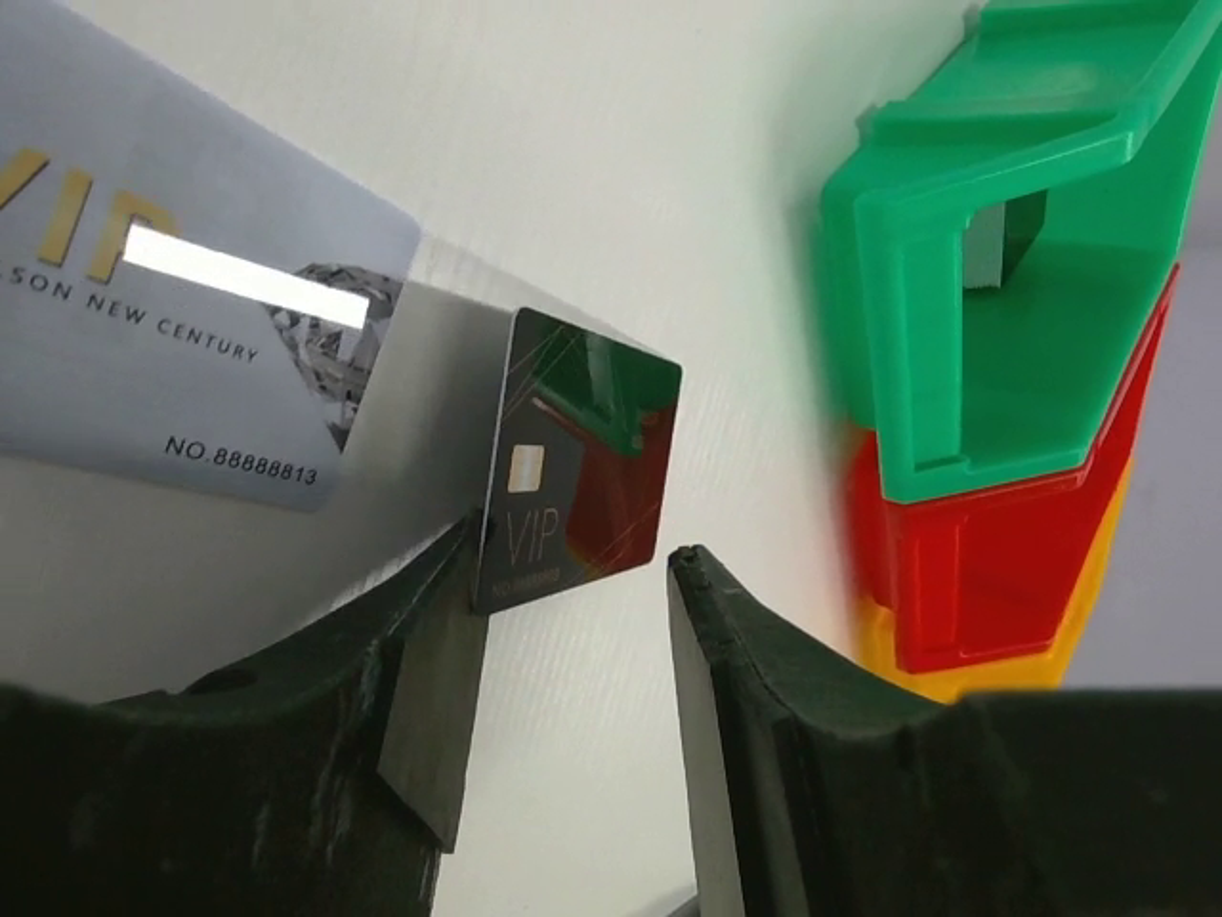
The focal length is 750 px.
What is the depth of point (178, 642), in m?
0.118
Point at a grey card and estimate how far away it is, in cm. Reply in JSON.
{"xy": [201, 281], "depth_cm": 10.6}
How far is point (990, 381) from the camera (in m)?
0.289
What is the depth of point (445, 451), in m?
0.148
